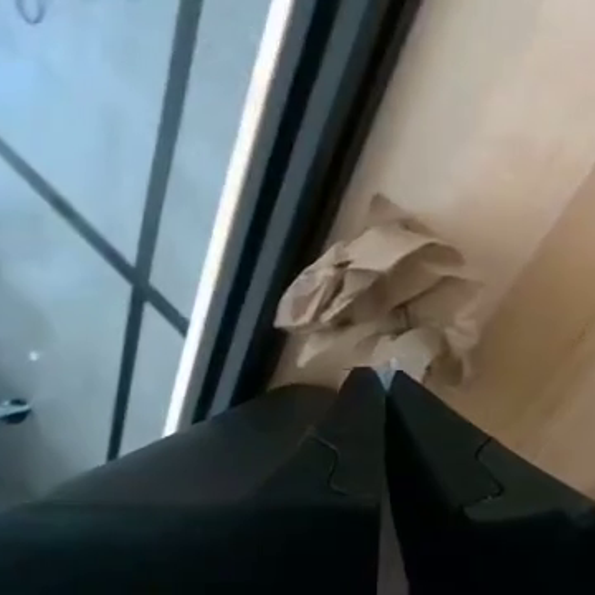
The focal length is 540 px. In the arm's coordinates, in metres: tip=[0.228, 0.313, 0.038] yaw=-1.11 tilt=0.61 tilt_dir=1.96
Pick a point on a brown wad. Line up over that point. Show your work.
Brown wad: at (377, 298)
Going straight down, the gripper lands at: (449, 352)
Gap right in the picture ~ -0.016 m
Gap up in the picture ~ 0.013 m
Picture right, in the arm's axes = (cos(yaw), sin(yaw)) = (cos(-1.11), sin(-1.11)) = (0.445, -0.896)
Picture up, in the arm's axes = (-sin(yaw), cos(yaw)) = (0.896, 0.445)
Move = gap right * picture right + gap up * picture up = -0.016 * (0.445, -0.896) + 0.013 * (0.896, 0.445) = (0.005, 0.020) m
Target = tip + move = (0.228, 0.313) + (0.005, 0.020) = (0.233, 0.333) m
Distance to move = sqrt(0.005**2 + 0.020**2) = 0.021 m
Lined up before the move (within 0.02 m)? 0.021 >= 0.02, so no
